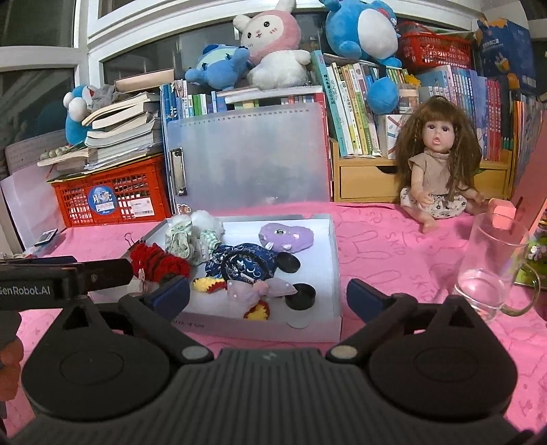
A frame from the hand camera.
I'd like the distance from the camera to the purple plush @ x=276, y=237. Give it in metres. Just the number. 0.349
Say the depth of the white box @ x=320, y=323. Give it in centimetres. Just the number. 20.1
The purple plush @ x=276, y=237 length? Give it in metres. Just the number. 0.078
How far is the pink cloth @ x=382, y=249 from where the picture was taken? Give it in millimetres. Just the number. 349
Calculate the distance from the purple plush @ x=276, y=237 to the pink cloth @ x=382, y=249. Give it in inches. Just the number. 6.3
